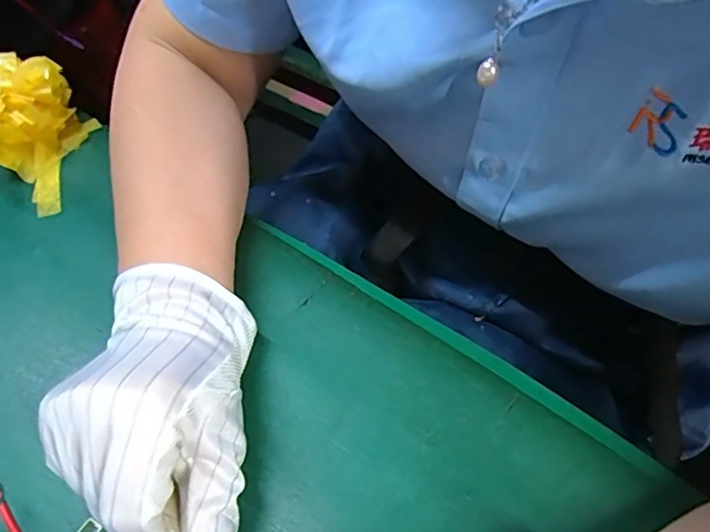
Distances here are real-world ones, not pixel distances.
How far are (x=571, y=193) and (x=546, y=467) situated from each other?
129 mm

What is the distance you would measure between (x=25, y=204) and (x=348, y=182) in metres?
0.248

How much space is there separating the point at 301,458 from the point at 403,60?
19.6 cm

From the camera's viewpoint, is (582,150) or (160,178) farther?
(160,178)

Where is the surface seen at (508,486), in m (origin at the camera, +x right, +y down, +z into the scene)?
(0.071, 0.104, 0.255)

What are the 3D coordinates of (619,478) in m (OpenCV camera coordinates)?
(0.122, 0.100, 0.256)

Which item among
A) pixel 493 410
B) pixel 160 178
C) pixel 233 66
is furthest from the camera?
pixel 233 66

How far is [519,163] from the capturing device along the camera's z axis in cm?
29.5

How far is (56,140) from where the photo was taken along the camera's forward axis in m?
0.390

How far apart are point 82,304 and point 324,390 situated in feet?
0.504

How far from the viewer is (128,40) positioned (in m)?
0.364

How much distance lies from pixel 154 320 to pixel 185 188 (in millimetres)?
86

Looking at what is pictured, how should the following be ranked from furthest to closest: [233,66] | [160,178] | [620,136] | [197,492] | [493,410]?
[233,66] → [160,178] → [493,410] → [620,136] → [197,492]

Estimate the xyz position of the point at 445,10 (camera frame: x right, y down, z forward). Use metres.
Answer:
(0.038, -0.108, 0.261)

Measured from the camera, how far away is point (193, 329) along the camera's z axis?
0.244m

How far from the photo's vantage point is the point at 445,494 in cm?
25.2

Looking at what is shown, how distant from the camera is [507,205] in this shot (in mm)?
313

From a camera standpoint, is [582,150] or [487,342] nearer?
[582,150]

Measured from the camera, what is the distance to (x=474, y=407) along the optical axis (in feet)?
0.906

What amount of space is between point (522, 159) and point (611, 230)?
5.5cm

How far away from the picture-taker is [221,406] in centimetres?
22.4

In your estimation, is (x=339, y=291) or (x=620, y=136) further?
(x=339, y=291)

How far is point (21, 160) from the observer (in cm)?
37.8
